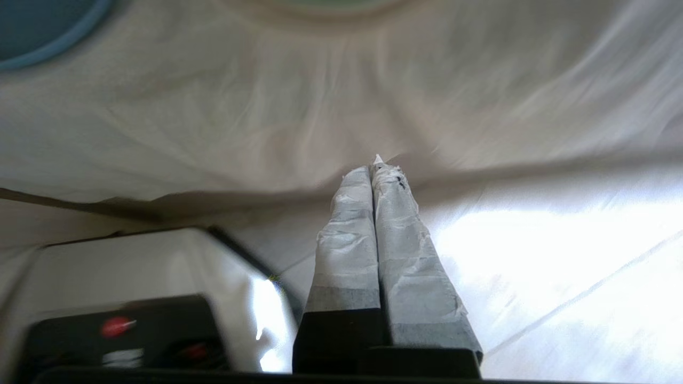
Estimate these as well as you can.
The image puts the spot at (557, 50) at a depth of 23.8cm.
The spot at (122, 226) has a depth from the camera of 56.5cm.
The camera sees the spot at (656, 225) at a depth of 67.0cm.
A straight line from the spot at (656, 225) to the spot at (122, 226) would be 99.1cm long.
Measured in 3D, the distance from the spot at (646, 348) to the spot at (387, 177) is 79.0cm.
